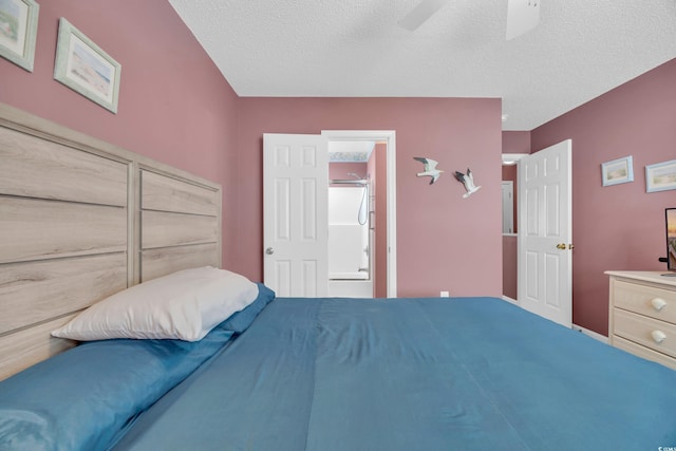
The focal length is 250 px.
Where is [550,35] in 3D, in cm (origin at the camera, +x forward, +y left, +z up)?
(176, -148, 132)

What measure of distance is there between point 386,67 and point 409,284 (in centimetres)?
204

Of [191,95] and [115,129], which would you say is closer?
[115,129]

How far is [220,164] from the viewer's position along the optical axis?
7.33 feet

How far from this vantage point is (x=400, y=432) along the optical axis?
59cm

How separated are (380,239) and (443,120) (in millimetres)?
1677

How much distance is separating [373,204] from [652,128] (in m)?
2.84

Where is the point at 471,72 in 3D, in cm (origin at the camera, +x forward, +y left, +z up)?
(220, -116, 133)

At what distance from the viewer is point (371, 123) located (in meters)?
2.65

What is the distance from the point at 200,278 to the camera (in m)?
1.07

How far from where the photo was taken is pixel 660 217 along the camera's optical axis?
2.14m

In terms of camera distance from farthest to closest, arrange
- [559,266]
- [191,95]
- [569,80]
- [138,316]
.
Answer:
1. [559,266]
2. [569,80]
3. [191,95]
4. [138,316]

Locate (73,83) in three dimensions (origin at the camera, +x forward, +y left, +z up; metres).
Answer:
(0.97, 1.01, 0.54)

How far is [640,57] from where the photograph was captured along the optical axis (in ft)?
6.55

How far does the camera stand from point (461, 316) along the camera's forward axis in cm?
137

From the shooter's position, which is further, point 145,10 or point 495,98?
point 495,98

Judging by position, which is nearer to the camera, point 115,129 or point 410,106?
point 115,129

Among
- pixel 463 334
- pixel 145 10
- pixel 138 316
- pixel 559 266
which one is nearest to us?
pixel 138 316

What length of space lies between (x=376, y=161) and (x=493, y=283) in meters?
2.16

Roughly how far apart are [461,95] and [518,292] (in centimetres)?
266

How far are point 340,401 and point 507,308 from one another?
4.11 ft

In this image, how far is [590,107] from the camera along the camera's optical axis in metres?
2.70

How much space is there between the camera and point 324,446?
55 centimetres
